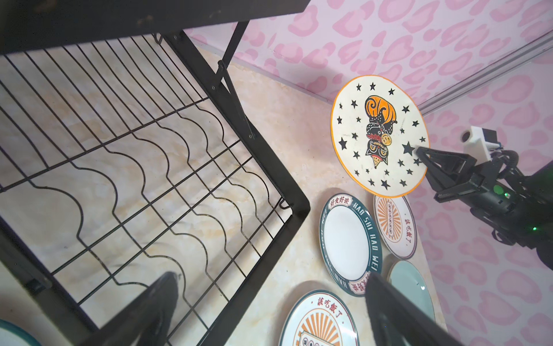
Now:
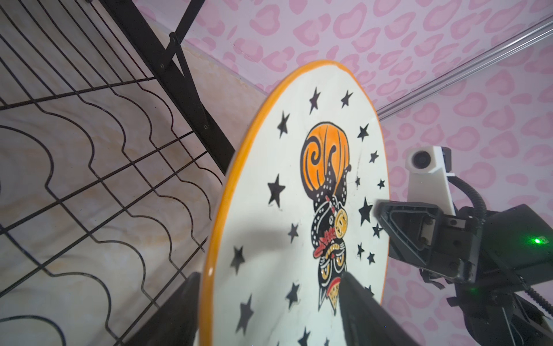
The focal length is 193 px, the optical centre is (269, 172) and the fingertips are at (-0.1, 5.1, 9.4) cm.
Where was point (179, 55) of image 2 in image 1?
[225, 78]
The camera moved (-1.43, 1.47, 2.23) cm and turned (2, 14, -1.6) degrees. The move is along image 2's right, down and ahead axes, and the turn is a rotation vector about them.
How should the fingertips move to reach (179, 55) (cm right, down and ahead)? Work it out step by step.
Match in image 1: (225, 78)
Lens distortion: small
Corrected for the turn = (225, 78) rotated by (-2, -14, 1.6) degrees = (176, 76)
Parallax in y = 76 − 55 = 21 px
Pixels from centre = 76 − 172 = -96 px
Depth = (focal length × move down − pixels from centre × move ahead) ÷ parallax = (193 × 1.47 − (-96) × 2.23) ÷ 21 = (283.71 − (-214.08)) ÷ 21 = 497.79 ÷ 21 = 23.7 cm
Right of the camera ≈ -11.1 cm
Down from the camera ≈ -13.4 cm
From the fingertips = (right, down, depth) − fingertips = (-11.1, -13.4, 23.7) − (-0.1, 5.1, 9.4) = (-11.0, -18.5, 14.3) cm
Between the fingers? no
